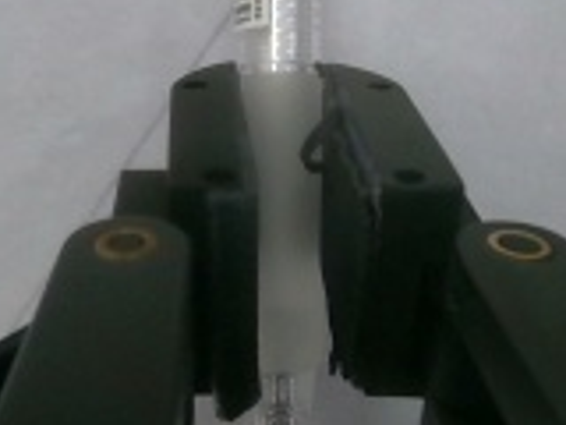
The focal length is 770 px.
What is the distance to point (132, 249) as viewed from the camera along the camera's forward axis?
0.079 m

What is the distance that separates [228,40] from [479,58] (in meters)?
0.038

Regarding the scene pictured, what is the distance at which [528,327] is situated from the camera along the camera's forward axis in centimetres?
6.8

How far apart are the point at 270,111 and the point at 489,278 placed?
1.42 inches

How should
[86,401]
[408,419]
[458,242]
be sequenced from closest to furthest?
[86,401]
[458,242]
[408,419]

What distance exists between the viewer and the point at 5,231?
116mm

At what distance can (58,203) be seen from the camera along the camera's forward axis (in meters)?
0.116

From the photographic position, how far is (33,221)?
0.380ft

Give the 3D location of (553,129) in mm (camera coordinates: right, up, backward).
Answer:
(40, 12, -116)

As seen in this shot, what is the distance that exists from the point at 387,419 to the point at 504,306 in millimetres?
50

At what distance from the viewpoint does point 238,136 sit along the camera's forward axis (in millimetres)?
88

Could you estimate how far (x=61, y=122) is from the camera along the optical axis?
4.58 inches

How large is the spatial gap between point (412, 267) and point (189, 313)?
0.082 ft

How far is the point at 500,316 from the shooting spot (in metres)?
0.070

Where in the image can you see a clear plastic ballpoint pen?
[277, 136]

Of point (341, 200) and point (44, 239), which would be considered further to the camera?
point (44, 239)

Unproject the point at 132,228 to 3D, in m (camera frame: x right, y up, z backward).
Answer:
(-0.016, -0.002, -0.079)

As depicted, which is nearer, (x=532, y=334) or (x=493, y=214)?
(x=532, y=334)
